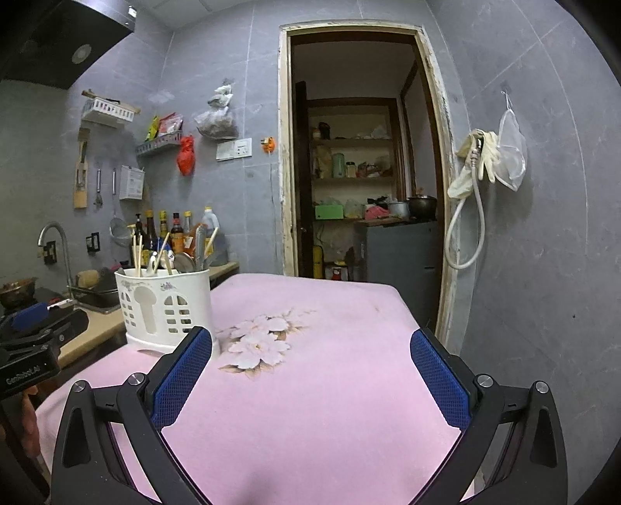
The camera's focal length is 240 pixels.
Operator: need distance the hanging hose at pixel (481, 217) to the caddy at pixel (167, 307)
[A] 0.978 m [B] 1.729 m
Robot: A
Operator: need distance the point at (238, 305) to the point at (161, 281)
[A] 1.169 m [B] 0.245 m [C] 0.112 m [D] 0.536 m
Robot: B
Operator: need distance the point at (302, 161) to the point at (132, 213)
[A] 1.309 m [B] 2.204 m
Robot: A
Operator: need distance the point at (342, 156) to the point at (479, 335)
[A] 1.328 m [B] 1.897 m [C] 0.930 m [D] 2.710 m
Robot: B
Operator: The caddy at pixel (167, 307) is how far from the camera?
[A] 0.283 m [B] 0.589 m [C] 0.066 m [D] 0.136 m
Robot: A
Operator: What's the camera depth reading for the point at (342, 156)?
[A] 3.552 m [B] 5.970 m [C] 1.257 m [D] 2.113 m
Robot: D
Operator: Give me the depth of the hanging hose at pixel (481, 217).
[A] 0.720 m [B] 1.548 m
Robot: A
Operator: Find the depth of the point at (132, 213).
[A] 0.249 m [B] 0.481 m [C] 0.129 m [D] 0.932 m
Robot: D
